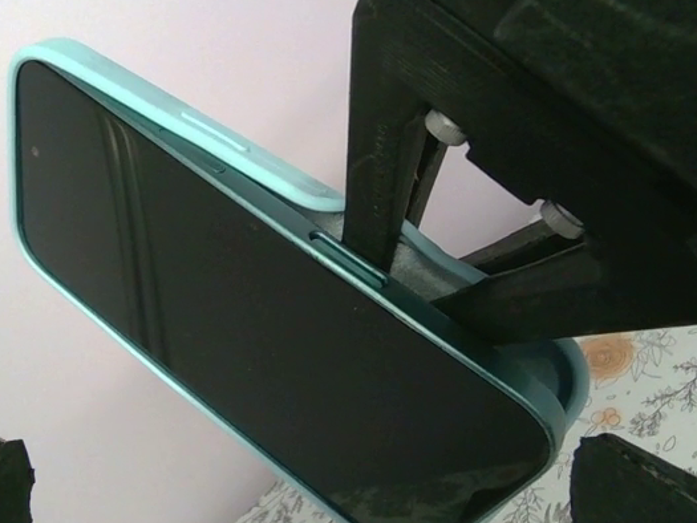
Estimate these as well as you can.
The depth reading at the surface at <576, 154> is 76 millimetres.
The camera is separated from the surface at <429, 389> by 114 millimetres.
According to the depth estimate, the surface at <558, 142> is 77 millimetres from the camera.
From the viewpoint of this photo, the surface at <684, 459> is 358 millimetres away.
